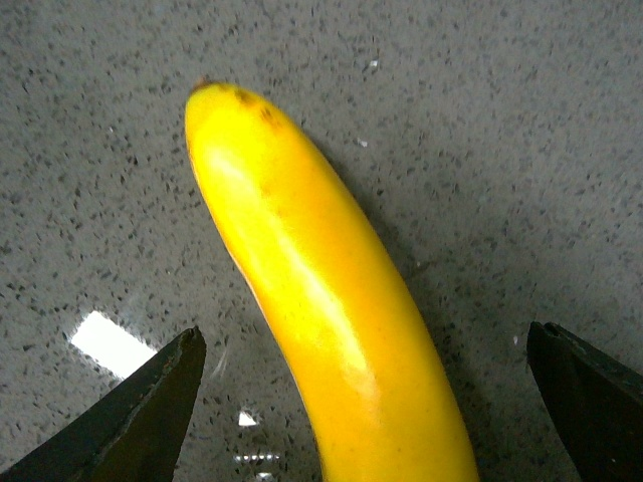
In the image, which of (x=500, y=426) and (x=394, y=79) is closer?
(x=500, y=426)

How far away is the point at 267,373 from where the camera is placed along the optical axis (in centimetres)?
13.4

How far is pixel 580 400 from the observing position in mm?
82

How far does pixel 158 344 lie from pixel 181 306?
1.5 centimetres

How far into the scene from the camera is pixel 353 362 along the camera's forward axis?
0.309ft

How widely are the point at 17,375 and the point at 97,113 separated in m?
0.098

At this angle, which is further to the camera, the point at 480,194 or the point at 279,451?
the point at 480,194

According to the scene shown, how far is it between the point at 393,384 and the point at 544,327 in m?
0.039

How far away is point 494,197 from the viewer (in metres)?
0.149

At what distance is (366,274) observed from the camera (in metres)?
0.099

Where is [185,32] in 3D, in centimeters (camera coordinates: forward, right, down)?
(16.2, -5.6, -8.7)

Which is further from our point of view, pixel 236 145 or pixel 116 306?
pixel 116 306

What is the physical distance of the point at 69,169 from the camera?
0.488ft

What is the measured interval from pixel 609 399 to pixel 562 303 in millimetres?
73

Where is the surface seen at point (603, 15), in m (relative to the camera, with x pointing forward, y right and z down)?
(0.167, 0.119, -0.097)

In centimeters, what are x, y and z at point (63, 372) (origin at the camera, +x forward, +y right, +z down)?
(13.3, -8.7, 4.3)

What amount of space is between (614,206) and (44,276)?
0.210m

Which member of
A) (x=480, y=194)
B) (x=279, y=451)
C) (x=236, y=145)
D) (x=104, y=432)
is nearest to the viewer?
(x=104, y=432)

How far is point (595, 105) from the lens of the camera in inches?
6.23

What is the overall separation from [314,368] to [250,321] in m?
0.047

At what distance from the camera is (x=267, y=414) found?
0.430 feet

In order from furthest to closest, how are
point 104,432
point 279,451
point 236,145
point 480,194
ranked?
point 480,194
point 279,451
point 236,145
point 104,432

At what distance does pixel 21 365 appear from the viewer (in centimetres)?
13.4
